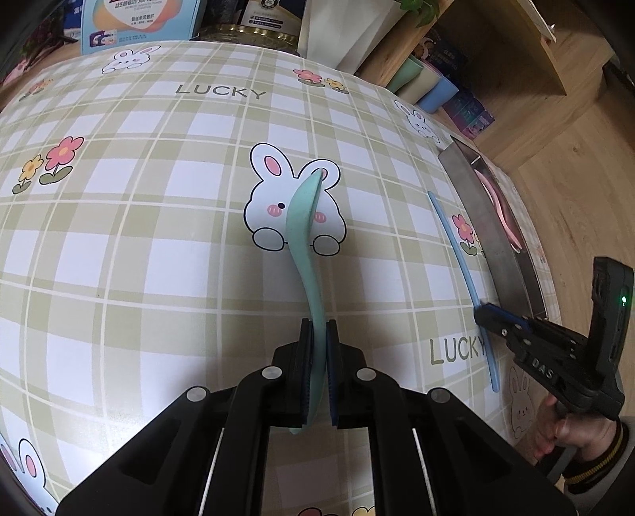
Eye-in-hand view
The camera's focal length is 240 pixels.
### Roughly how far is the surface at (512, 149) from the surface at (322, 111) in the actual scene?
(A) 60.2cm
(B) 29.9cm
A

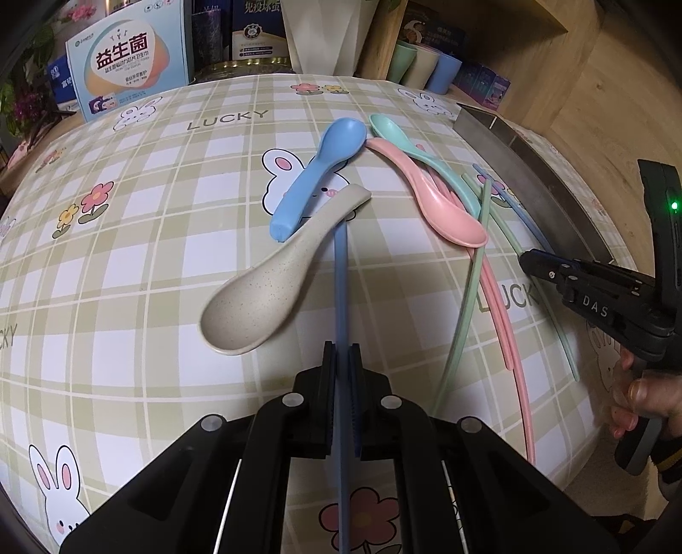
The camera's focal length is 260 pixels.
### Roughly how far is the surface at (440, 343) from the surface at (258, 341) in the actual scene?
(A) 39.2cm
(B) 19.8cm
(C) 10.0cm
C

